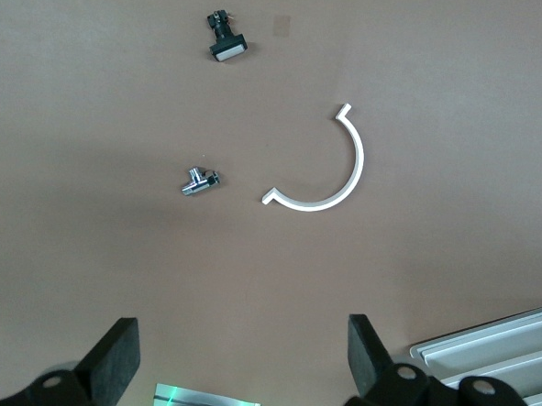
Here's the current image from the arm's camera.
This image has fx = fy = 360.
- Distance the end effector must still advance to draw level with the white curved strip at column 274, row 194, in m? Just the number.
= 0.393
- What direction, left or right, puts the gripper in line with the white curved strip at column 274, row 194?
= right
